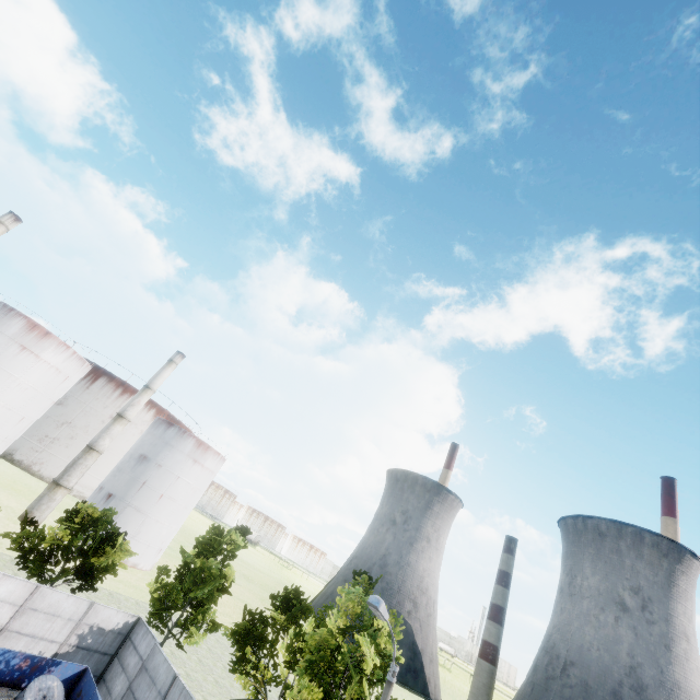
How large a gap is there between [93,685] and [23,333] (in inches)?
1507

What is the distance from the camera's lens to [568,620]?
219 feet

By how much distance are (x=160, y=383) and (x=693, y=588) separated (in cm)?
10156

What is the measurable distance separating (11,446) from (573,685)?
109796 millimetres

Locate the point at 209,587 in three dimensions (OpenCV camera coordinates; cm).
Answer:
(-884, 1496, 2202)

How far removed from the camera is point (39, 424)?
231ft

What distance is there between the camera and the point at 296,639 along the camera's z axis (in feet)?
60.2

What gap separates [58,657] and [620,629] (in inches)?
3254

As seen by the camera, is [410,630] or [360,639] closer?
[360,639]

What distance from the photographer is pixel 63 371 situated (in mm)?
42250

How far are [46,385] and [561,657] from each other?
92.1 meters

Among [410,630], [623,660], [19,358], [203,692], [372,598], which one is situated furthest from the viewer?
[410,630]

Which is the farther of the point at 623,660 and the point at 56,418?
the point at 56,418

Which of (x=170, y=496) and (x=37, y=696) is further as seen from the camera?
(x=170, y=496)

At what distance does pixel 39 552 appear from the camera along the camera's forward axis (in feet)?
62.2

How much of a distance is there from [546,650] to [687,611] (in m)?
25.7

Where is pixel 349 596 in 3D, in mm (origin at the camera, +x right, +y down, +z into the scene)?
(-25, 11429, 16219)

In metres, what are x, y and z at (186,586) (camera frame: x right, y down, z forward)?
(-9.94, 14.40, 21.28)

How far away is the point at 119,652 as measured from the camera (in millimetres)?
19219

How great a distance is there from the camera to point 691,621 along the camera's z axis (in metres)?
62.7

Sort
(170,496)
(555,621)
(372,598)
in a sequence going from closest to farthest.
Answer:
(372,598)
(170,496)
(555,621)

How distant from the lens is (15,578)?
648 inches

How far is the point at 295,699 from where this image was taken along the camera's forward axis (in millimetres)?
13141
